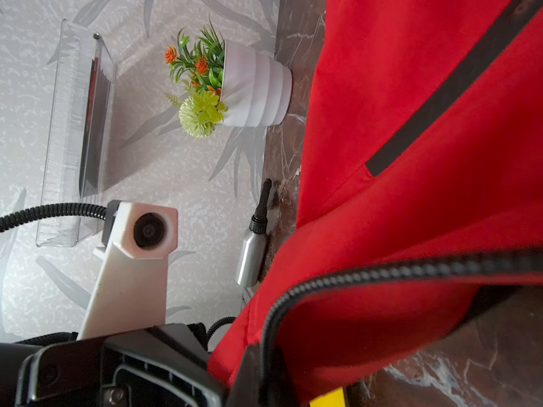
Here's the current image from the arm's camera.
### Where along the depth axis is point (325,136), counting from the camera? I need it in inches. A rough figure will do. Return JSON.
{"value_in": 8}

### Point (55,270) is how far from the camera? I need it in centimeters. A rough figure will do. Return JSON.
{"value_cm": 53}

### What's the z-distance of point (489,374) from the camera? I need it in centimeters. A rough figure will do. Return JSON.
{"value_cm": 13}

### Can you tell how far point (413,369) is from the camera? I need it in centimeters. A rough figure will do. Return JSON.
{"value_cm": 17}

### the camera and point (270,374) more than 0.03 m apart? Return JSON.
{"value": true}

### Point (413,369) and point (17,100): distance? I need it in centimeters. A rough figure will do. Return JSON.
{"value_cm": 73}

